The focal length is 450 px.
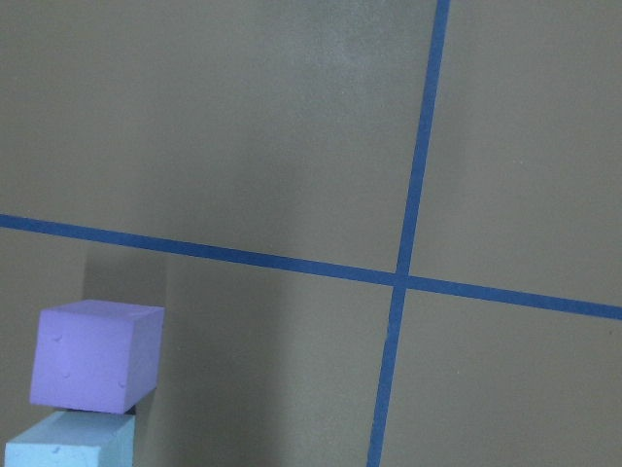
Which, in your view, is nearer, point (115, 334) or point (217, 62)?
point (115, 334)

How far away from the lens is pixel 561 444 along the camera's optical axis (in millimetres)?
341

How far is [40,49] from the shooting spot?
13.91 inches

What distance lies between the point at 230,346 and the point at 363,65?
24.2 centimetres

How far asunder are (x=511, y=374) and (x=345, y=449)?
140mm

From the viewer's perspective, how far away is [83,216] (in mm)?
350

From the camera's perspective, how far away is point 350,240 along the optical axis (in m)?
0.347

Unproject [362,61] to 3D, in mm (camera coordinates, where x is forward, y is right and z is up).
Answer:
(351, 40, 133)

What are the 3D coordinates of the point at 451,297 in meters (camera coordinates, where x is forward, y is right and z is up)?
(0.345, 0.108, -0.050)

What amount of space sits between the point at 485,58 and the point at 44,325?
1.214 ft

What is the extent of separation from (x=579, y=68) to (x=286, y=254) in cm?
27.1

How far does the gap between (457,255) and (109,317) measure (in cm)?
25.2

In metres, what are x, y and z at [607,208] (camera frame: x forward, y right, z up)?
(0.346, 0.230, 0.018)

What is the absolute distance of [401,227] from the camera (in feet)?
1.139

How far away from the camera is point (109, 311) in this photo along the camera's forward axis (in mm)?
310

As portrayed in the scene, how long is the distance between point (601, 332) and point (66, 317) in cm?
38.5

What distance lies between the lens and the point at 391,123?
1.146ft

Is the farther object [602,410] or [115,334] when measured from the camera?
[602,410]

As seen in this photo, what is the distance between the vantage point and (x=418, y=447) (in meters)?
0.342

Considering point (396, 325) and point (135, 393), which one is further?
point (396, 325)

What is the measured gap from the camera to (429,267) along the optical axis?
1.136ft
